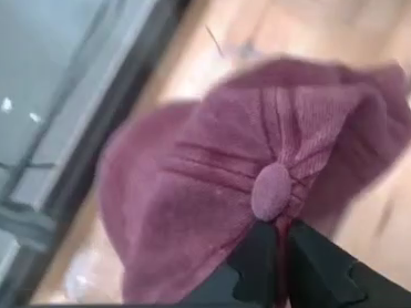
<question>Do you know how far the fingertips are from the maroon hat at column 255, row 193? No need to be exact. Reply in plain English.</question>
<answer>roughly 17 mm</answer>
